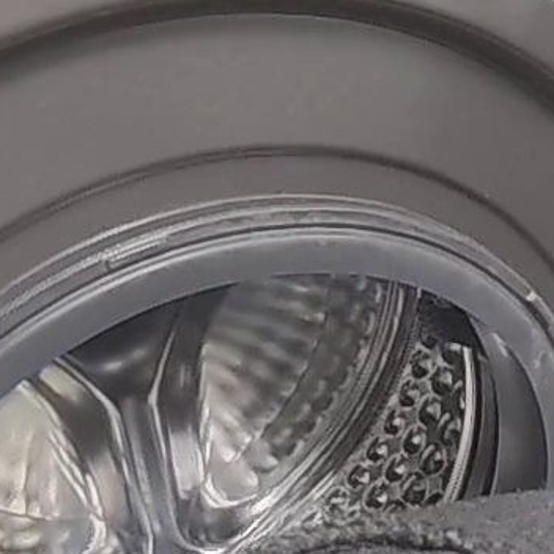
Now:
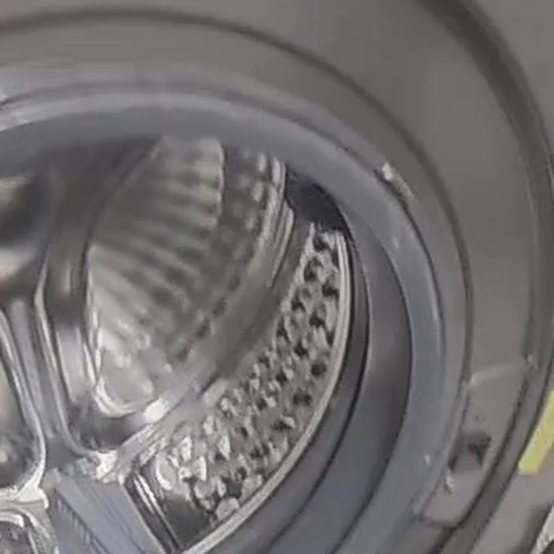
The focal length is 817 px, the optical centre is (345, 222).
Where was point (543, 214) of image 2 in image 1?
out of view
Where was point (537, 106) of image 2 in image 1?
out of view
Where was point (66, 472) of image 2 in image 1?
out of view
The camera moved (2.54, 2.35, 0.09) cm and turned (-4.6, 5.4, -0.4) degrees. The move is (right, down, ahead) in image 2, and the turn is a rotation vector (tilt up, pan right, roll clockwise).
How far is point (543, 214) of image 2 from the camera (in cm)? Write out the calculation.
In image 1: out of view, so can't triangulate
Depth by eye ≈ 38.5 cm
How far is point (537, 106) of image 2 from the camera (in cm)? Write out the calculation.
In image 1: out of view, so can't triangulate
Depth by eye ≈ 35.2 cm
